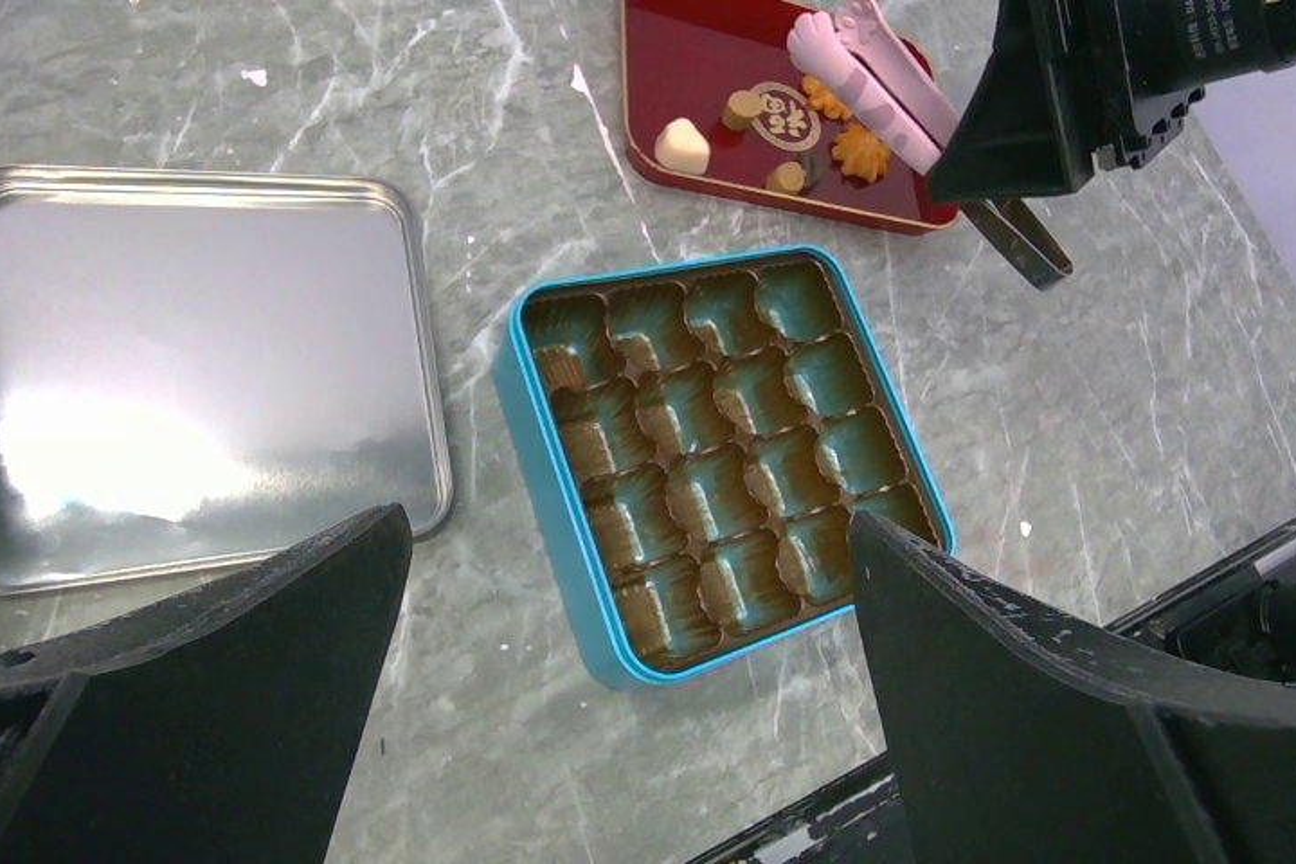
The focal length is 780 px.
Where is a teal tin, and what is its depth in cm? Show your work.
Location: (708, 418)
Edge pixels: (534, 512), (887, 376)
Span in the image = √((887 − 534)² + (512 − 376)²) = 378 px
Physical span ≈ 19.4 cm
Distance from the camera = focal length × physical span / span in the image = 780 × 19.4 / 378 = 40.0 cm
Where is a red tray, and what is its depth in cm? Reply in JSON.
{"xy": [704, 45], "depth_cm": 52.0}
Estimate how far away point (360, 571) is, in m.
0.13
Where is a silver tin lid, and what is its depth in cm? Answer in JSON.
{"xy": [195, 400], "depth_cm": 33.7}
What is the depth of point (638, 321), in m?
0.39
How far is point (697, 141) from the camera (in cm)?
46.1
